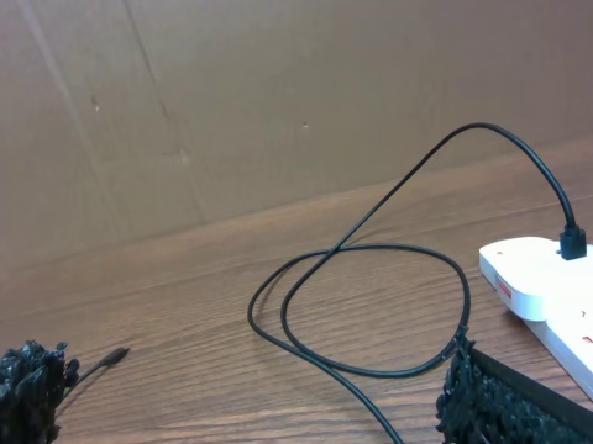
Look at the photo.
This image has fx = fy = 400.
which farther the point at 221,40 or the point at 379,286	point at 221,40
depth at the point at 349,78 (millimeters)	566
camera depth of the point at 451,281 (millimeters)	391
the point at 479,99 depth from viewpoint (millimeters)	586
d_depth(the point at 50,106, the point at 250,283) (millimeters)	100
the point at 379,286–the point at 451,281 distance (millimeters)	65
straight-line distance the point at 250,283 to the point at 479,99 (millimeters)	412
